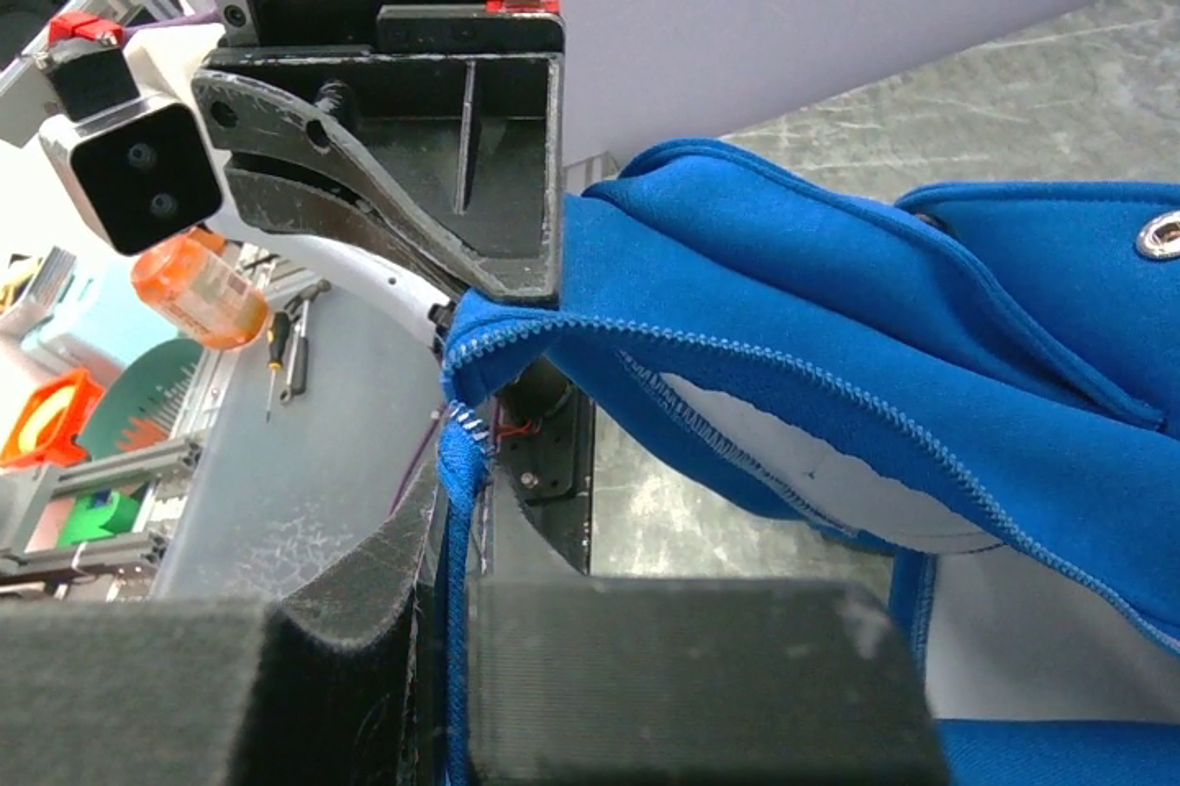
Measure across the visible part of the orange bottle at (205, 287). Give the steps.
Real size ≈ 9.7 cm
Edges: (177, 325), (225, 261)
Size in pixels = √((225 - 177)² + (325 - 261)²) = 80 px
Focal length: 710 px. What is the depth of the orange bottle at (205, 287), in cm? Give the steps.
Distance from the camera = focal length · real size / size in pixels = 710 · 9.7 / 80 = 86.1 cm
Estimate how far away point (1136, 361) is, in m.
0.183
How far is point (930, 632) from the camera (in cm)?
38.5
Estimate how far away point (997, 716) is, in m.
0.351
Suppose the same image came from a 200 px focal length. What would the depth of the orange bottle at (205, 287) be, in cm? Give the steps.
Distance from the camera = focal length · real size / size in pixels = 200 · 9.7 / 80 = 24.2 cm
